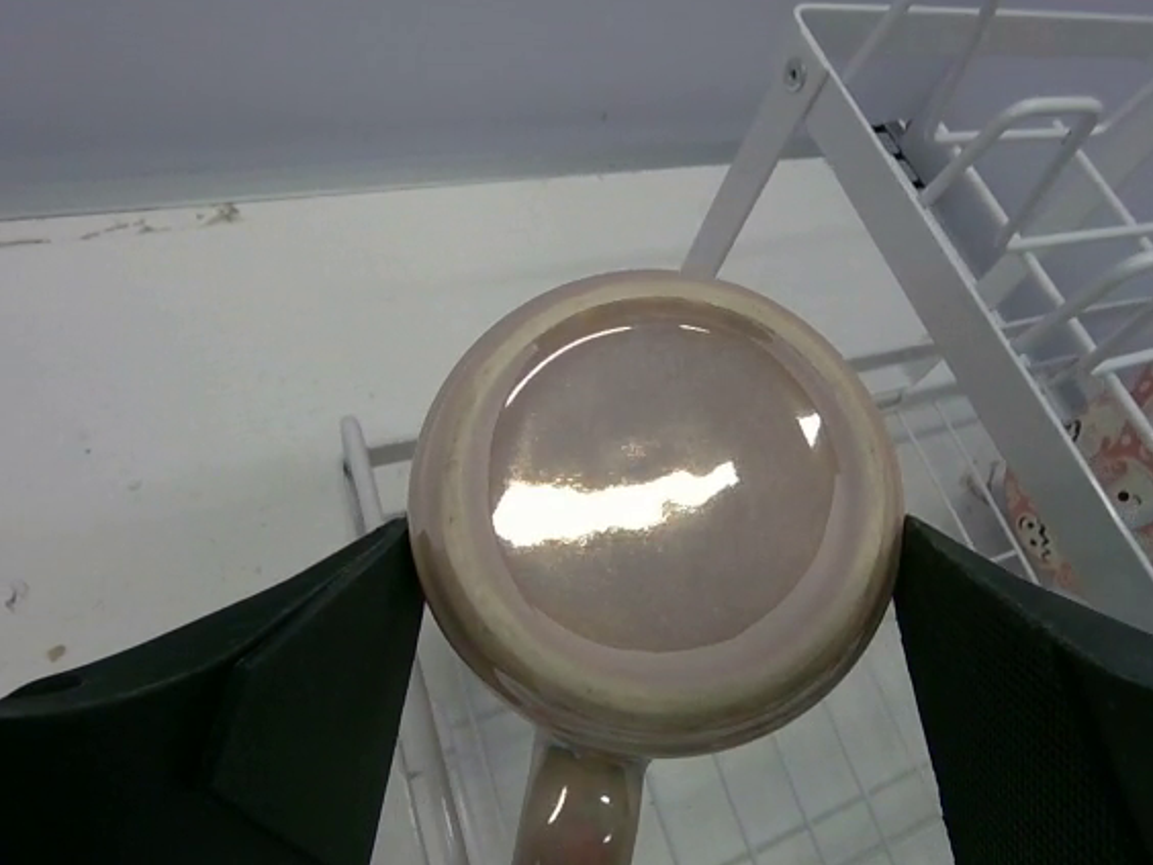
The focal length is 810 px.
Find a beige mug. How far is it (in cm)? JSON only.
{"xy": [657, 504], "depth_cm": 12.8}
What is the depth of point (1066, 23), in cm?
22.6
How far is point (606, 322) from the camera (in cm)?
13.7
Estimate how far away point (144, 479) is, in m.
0.32
